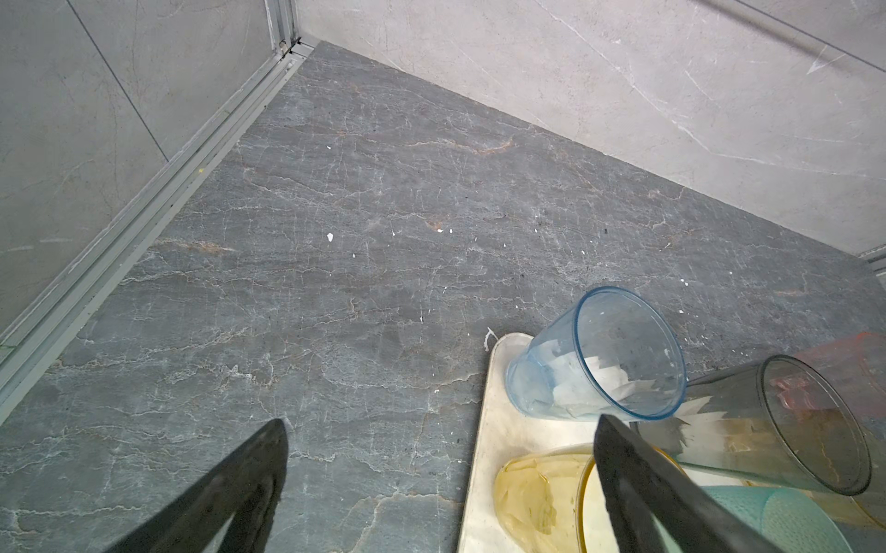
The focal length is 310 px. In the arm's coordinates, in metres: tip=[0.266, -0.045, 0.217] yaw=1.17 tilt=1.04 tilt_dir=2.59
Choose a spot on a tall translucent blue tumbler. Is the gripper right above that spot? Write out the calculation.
Tall translucent blue tumbler: at (632, 369)
Spot straight below the gripper: (382, 459)
Offset right in the image ≈ 0.182 m
Offset up in the image ≈ 0.053 m
Image right, in the arm's axes = (cos(yaw), sin(yaw)) = (cos(1.17), sin(1.17)) = (0.390, 0.921)
Image up, in the arm's axes = (-sin(yaw), cos(yaw)) = (-0.921, 0.390)
Move = offset right · image right + offset up · image up = 0.182 · (0.390, 0.921) + 0.053 · (-0.921, 0.390) = (0.022, 0.188) m
Target = tip + move = (0.266, -0.045) + (0.022, 0.188) = (0.288, 0.143) m
Length of the move = √(0.022² + 0.188²) = 0.189 m
Lined up (within 0.02 m)? 0.189 ≥ 0.02, so no
